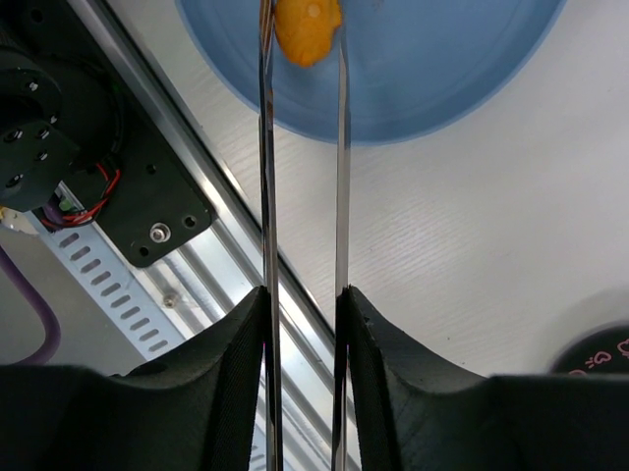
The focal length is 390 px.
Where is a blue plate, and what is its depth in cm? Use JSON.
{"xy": [428, 59], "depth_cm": 21.0}
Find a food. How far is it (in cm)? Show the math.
Location: (307, 24)
Edges: (275, 33), (333, 33)
Size in the image = 333 − 275 = 58 px
Real size ≈ 3.0 cm
Distance from the camera = focal length × real size ÷ size in the image = 390 × 3.0 ÷ 58 = 20.2 cm
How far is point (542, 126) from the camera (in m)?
0.223
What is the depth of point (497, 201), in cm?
24.0
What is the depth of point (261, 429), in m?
0.315
